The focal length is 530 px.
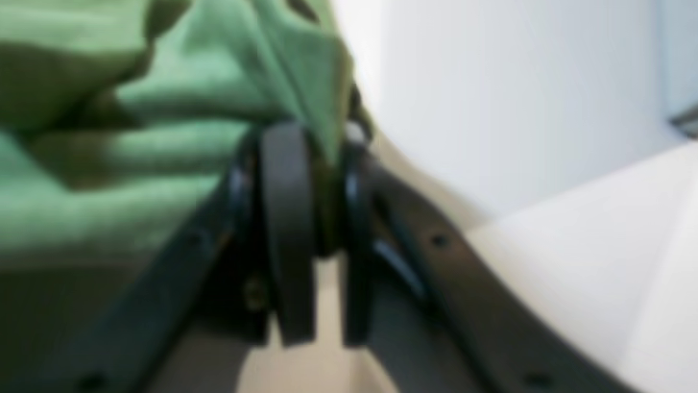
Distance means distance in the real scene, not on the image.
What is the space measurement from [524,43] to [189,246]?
252 millimetres

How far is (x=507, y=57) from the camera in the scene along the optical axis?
281mm

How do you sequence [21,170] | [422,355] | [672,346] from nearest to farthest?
[422,355] → [21,170] → [672,346]

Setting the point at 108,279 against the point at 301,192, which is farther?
the point at 108,279

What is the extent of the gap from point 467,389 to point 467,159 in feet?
0.682

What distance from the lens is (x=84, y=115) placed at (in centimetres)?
20.2

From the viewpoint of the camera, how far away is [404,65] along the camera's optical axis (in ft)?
0.885

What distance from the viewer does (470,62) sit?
27.7 centimetres

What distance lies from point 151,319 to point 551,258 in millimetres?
226

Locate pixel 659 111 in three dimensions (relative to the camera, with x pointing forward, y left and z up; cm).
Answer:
(28.8, -16.4, 4.5)

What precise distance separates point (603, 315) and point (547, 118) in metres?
0.100

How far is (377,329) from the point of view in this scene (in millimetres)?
96

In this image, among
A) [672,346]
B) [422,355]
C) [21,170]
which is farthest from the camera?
[672,346]

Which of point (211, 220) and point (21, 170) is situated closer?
point (211, 220)

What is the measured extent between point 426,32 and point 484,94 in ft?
0.145

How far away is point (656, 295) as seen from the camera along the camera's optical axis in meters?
0.260

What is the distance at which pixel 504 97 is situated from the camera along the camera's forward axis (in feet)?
0.901

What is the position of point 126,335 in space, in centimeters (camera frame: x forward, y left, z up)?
(6.3, 2.7, -1.7)

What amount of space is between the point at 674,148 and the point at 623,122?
0.030m

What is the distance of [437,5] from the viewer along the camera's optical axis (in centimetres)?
28.3

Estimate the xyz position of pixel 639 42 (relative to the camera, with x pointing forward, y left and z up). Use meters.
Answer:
(0.298, -0.159, 0.085)

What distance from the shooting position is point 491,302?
0.070 meters

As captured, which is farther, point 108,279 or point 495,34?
point 495,34
